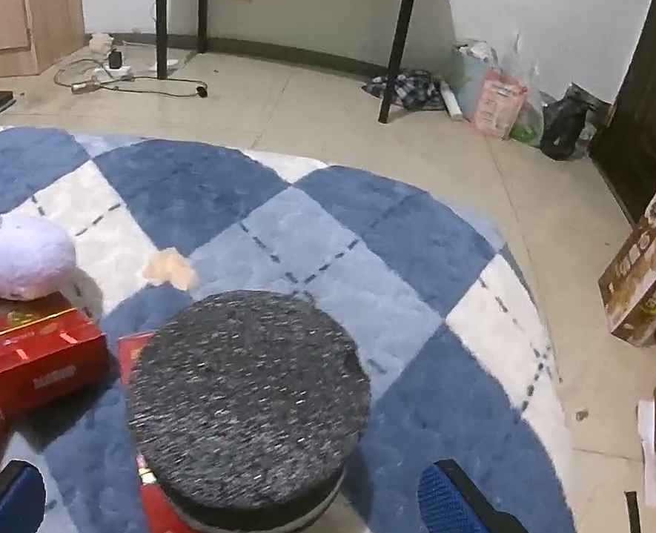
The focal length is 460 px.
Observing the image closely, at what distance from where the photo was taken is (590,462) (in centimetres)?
74.7

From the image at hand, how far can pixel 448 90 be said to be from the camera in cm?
164.7

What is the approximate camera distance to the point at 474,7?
152.5 centimetres

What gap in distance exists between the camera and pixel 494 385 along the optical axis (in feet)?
0.86

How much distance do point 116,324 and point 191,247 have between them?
0.222ft

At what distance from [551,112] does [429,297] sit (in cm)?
165.9

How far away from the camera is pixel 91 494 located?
0.17 meters

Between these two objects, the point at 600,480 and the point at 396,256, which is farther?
the point at 600,480

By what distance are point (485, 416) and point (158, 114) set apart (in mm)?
1319

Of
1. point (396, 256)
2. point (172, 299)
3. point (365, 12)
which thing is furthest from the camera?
point (365, 12)

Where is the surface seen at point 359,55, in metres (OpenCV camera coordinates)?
(0.162, -0.859, 1.752)

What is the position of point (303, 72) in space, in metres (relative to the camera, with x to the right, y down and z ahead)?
(-0.064, -0.758, 1.689)

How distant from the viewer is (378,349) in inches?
9.84

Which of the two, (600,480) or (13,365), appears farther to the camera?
(600,480)

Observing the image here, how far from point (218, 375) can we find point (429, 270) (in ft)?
0.59

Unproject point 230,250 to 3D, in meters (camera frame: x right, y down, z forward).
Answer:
(-0.057, -0.010, 0.270)

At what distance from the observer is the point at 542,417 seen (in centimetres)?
26.0

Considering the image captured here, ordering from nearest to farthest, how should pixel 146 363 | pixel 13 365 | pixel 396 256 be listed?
pixel 146 363, pixel 13 365, pixel 396 256

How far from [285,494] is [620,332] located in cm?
118.4

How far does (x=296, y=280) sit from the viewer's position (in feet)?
0.85

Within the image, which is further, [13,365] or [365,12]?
[365,12]

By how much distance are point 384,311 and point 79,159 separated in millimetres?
250

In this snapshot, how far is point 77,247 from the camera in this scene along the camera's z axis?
10.06 inches
